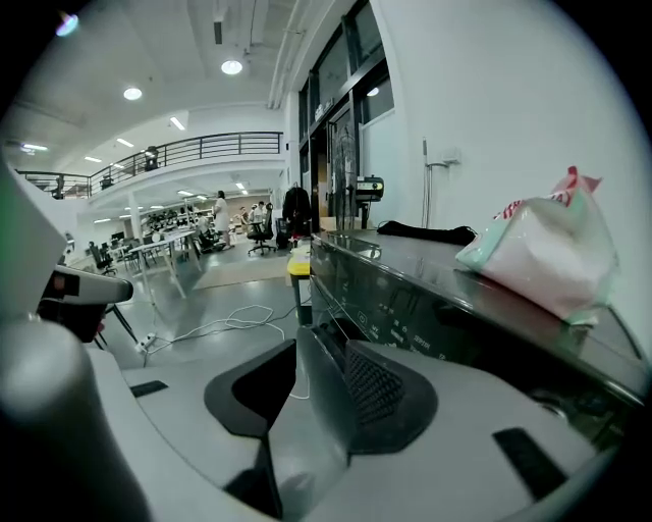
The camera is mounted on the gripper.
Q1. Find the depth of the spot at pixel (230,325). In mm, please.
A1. 1203

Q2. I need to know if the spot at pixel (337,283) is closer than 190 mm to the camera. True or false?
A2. false

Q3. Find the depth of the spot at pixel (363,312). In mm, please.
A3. 190

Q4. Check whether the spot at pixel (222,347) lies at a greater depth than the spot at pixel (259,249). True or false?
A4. false

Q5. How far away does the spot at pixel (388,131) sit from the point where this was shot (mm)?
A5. 1177

